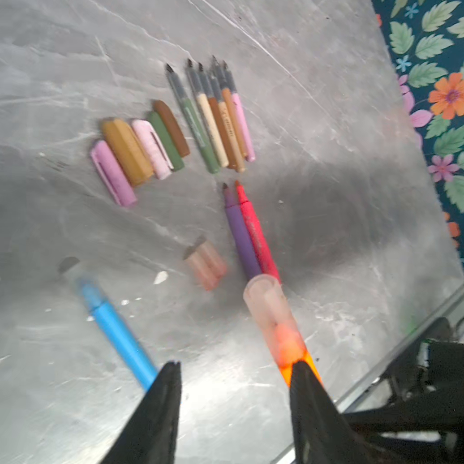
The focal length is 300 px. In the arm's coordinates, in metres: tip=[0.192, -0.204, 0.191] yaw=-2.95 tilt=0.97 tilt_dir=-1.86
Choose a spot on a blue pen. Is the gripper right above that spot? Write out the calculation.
Blue pen: at (101, 310)
Where the gripper would land: (103, 351)
Gap right in the image ≈ -0.009 m
Gap up in the image ≈ 0.028 m
Image right, in the arm's axes = (cos(yaw), sin(yaw)) = (cos(-2.95), sin(-2.95)) = (-0.982, -0.190)
Image up, in the arm's axes = (-sin(yaw), cos(yaw)) = (0.190, -0.982)
Move = gap right × image right + gap up × image up = -0.009 × (-0.982, -0.190) + 0.028 × (0.190, -0.982) = (0.014, -0.026) m
New position = tip + move = (0.192, -0.204) + (0.014, -0.026) = (0.206, -0.230) m
Distance to move = √(0.014² + (-0.026)²) = 0.030 m
Lined up (within 0.02 m)? 0.030 ≥ 0.02, so no
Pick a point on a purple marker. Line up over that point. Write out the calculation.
Purple marker: at (233, 209)
Where the gripper would land: (103, 351)
Gap right in the image ≈ 0.109 m
Gap up in the image ≈ 0.128 m
Image right, in the arm's axes = (cos(yaw), sin(yaw)) = (cos(-2.95), sin(-2.95)) = (-0.982, -0.190)
Image up, in the arm's axes = (-sin(yaw), cos(yaw)) = (0.190, -0.982)
Move = gap right × image right + gap up × image up = 0.109 × (-0.982, -0.190) + 0.128 × (0.190, -0.982) = (-0.083, -0.146) m
New position = tip + move = (0.192, -0.204) + (-0.083, -0.146) = (0.109, -0.350) m
Distance to move = √((-0.083)² + (-0.146)²) = 0.168 m
Already lined up (within 0.02 m)? 0.168 ≥ 0.02, so no
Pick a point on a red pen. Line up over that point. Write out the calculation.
Red pen: at (253, 226)
Where the gripper would land: (103, 351)
Gap right in the image ≈ 0.135 m
Gap up in the image ≈ 0.113 m
Image right, in the arm's axes = (cos(yaw), sin(yaw)) = (cos(-2.95), sin(-2.95)) = (-0.982, -0.190)
Image up, in the arm's axes = (-sin(yaw), cos(yaw)) = (0.190, -0.982)
Move = gap right × image right + gap up × image up = 0.135 × (-0.982, -0.190) + 0.113 × (0.190, -0.982) = (-0.111, -0.137) m
New position = tip + move = (0.192, -0.204) + (-0.111, -0.137) = (0.081, -0.341) m
Distance to move = √((-0.111)² + (-0.137)²) = 0.176 m
Already lined up (within 0.02 m)? 0.176 ≥ 0.02, so no
